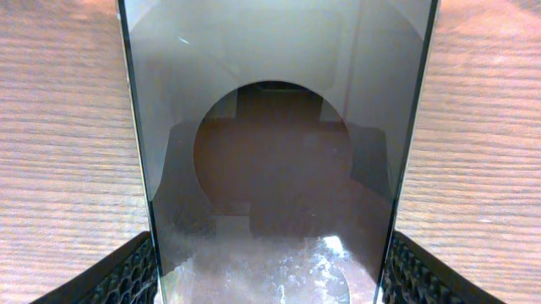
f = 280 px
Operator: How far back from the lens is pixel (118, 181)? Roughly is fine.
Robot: around 12 cm
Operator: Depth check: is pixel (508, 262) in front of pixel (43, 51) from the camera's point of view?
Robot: no
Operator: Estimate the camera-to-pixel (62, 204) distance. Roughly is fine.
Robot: around 12 cm
